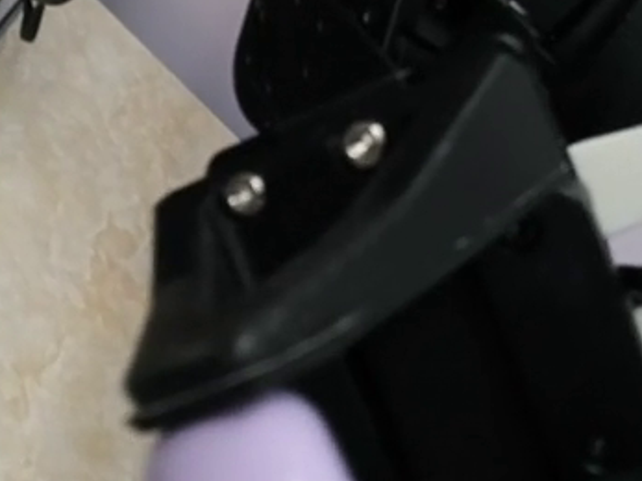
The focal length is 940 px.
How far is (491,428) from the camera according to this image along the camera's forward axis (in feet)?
0.52

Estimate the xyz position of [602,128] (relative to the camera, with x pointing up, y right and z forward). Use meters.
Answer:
(0.026, 0.065, 0.213)

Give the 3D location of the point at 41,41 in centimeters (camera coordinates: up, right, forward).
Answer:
(13.0, -18.4, 59.8)

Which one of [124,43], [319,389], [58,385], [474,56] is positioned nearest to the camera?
[474,56]

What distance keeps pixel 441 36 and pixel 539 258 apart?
141 millimetres

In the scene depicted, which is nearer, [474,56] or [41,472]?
[474,56]

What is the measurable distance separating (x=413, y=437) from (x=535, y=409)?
23mm

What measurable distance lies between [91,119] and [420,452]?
48.5 cm

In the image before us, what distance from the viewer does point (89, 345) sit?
20.24 inches

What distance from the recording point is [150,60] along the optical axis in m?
0.69

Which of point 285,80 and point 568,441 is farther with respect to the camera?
point 285,80

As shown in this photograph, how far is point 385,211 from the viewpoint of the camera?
0.356ft

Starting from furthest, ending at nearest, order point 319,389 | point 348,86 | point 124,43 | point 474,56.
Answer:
point 124,43
point 348,86
point 319,389
point 474,56

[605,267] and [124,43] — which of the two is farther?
[124,43]

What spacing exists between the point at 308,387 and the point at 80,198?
431mm

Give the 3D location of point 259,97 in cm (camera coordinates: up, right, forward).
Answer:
(4.1, -1.8, 27.0)

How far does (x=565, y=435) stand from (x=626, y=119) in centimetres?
8.9

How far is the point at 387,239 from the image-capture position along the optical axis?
10.6cm

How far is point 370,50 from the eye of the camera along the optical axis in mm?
252

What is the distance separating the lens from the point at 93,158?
0.59 metres

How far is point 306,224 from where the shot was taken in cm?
13.7

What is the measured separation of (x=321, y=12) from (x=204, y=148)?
17.24 inches

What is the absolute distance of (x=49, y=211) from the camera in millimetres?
536
